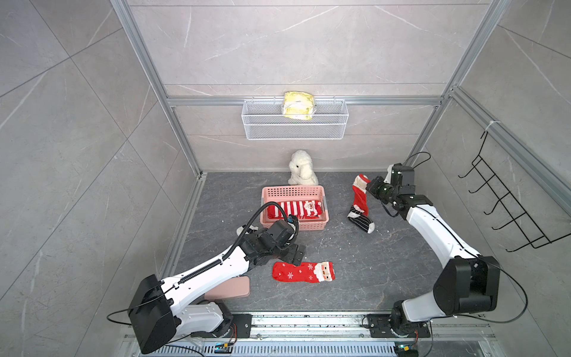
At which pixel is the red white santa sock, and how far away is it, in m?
(299, 208), 1.022 m
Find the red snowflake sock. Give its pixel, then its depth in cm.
(312, 273), 85.8 cm
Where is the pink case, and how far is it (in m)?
(237, 286), 0.841 m
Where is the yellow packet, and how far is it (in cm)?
(297, 105), 87.6 cm
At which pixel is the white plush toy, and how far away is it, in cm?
(300, 165), 98.3 cm
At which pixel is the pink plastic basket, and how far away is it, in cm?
(269, 193), 107.7 cm
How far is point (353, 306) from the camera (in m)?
0.800
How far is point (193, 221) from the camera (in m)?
1.031
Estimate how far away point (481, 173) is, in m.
0.774
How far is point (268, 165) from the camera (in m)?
1.275
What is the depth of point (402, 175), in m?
0.648
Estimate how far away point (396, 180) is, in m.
0.670
